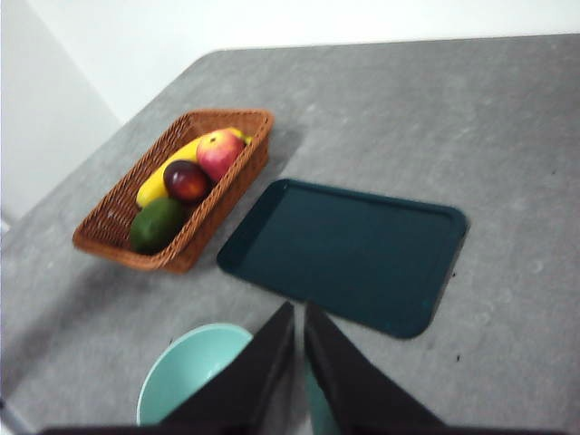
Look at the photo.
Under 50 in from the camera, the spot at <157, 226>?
Yes

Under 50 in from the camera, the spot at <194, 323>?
Yes

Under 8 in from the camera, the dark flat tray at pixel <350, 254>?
No

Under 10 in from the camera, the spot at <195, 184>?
No

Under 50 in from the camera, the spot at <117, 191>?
Yes

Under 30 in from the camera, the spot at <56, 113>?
No

